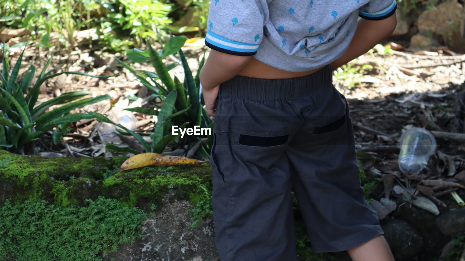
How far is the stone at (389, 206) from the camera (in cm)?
221.3
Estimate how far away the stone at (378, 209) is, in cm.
216.2
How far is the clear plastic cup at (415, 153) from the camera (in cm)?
271.1
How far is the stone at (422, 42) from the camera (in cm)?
540.6
